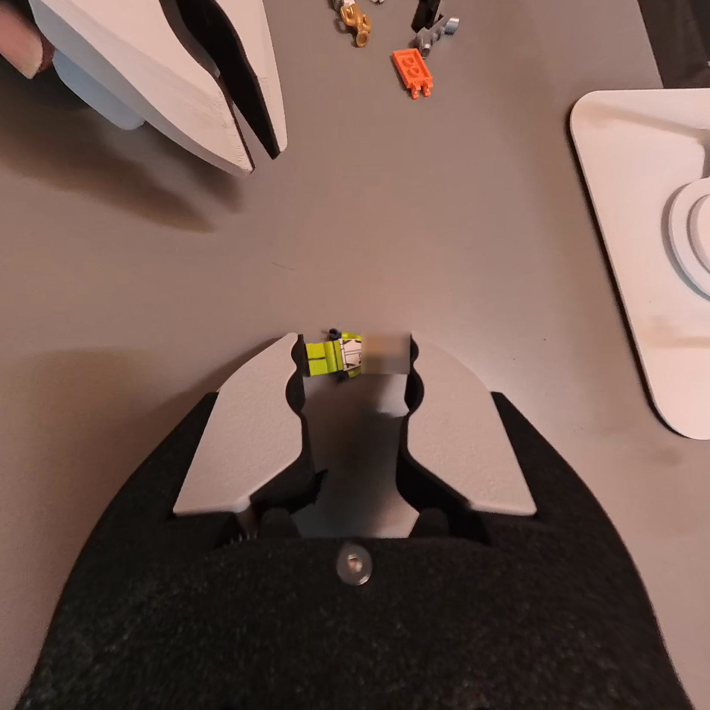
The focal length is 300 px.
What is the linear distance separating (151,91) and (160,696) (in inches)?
5.09

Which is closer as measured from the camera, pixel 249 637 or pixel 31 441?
pixel 249 637

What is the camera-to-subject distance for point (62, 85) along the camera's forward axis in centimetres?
14.7

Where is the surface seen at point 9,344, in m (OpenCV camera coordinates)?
(-0.148, -0.005, 0.127)

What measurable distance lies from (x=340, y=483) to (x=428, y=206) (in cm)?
15.5

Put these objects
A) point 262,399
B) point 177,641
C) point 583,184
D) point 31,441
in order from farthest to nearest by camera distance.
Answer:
point 583,184, point 31,441, point 262,399, point 177,641

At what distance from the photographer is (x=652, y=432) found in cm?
17.0

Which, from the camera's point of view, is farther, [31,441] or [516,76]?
[516,76]

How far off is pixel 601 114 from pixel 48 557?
0.376 m

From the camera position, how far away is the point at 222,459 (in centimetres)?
7.1

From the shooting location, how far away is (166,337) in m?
0.138

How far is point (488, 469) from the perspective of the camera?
69 mm

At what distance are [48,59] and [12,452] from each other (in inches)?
5.58

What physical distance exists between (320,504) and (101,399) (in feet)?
0.351

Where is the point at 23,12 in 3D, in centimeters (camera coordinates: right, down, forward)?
(-9.0, -9.3, 8.0)

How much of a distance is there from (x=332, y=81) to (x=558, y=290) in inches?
6.99

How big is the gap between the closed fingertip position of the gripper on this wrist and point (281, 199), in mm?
84

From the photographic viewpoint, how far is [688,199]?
0.188 metres

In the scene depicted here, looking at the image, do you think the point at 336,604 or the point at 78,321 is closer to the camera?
the point at 336,604

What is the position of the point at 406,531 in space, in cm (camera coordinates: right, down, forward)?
(2.4, 8.4, 14.2)

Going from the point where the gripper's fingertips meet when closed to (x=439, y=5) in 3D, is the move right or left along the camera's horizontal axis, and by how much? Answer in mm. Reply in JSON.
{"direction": "right", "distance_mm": 54}

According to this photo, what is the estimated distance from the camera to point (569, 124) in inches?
7.61

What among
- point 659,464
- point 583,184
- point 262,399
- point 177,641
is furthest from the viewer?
point 583,184

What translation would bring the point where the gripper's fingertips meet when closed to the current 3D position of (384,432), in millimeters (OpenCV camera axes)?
(14, 47, 3)

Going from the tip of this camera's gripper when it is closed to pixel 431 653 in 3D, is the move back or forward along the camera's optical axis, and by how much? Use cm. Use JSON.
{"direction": "back", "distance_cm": 10.4}

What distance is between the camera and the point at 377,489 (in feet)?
0.467

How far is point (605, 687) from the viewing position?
3.8cm
